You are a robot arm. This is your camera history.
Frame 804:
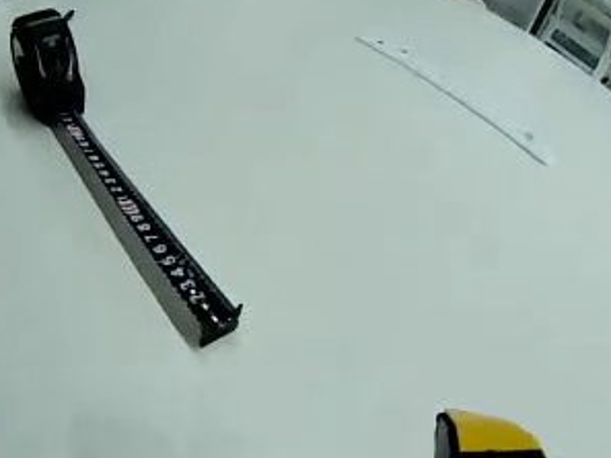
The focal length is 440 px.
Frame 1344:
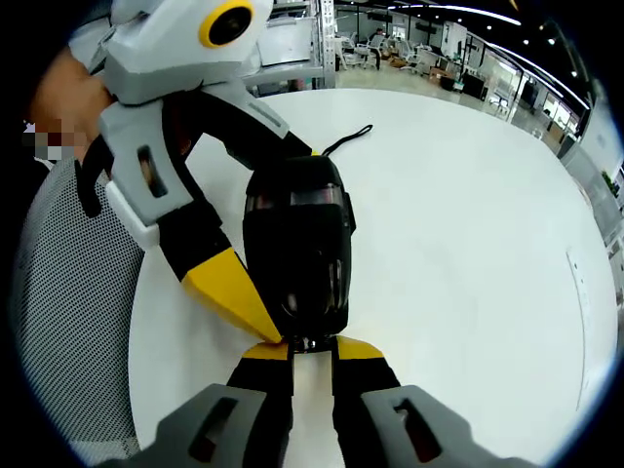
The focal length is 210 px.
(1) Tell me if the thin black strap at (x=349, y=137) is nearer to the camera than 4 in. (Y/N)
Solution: N
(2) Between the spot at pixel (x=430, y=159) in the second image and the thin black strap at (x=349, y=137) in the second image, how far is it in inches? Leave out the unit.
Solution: 4.2
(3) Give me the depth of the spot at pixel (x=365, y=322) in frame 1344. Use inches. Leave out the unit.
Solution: 5.1
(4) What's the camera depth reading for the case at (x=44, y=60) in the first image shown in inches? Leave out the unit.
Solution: 10.9
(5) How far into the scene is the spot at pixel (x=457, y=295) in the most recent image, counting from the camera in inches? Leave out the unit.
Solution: 5.2
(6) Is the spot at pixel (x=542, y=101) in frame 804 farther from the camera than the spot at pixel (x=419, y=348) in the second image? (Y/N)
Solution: Y
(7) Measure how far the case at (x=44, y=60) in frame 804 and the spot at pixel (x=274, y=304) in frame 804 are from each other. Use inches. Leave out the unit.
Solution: 10.1
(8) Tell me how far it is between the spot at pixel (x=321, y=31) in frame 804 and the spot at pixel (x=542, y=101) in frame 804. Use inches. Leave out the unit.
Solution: 14.0
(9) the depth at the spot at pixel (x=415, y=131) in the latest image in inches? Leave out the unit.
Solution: 10.0
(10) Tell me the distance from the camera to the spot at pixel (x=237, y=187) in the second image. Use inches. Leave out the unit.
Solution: 8.0
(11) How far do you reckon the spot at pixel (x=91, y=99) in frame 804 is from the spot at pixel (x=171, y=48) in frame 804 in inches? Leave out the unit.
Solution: 5.2
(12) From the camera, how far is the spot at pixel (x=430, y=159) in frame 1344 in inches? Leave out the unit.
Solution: 8.5
